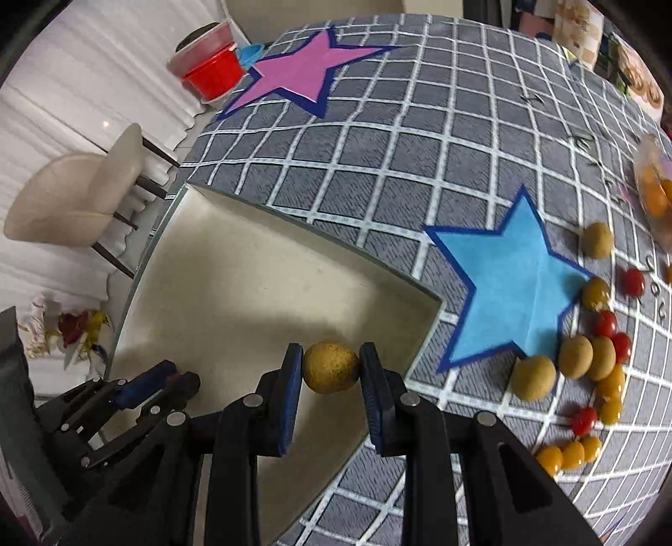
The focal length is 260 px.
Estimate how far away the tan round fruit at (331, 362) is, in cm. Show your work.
Real span ~ 2.3 cm
Edge pixels: (331, 342), (331, 393)
Span in the image = 393 - 342 = 51 px
Depth = focal length * real span / span in the image = 260 * 2.3 / 51 = 11.7 cm
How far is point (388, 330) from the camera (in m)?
0.143
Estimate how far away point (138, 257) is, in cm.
107.0
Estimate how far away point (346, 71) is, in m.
0.206
